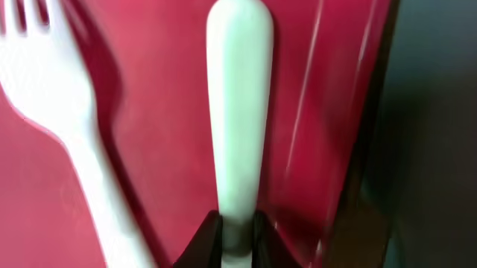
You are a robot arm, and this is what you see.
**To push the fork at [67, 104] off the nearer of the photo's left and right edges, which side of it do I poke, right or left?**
right

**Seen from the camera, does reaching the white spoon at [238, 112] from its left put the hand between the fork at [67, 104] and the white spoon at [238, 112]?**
yes

